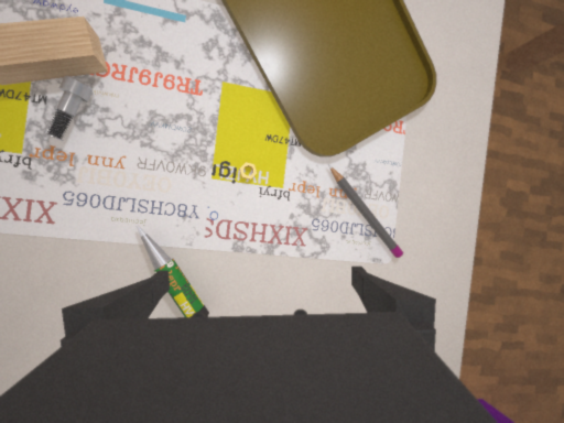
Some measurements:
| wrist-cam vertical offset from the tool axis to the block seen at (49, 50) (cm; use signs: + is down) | -14.2 |
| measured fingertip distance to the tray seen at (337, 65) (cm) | 21.3 |
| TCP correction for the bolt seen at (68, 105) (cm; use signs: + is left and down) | (+14.4, -10.7) |
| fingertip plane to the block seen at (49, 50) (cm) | 6.1 |
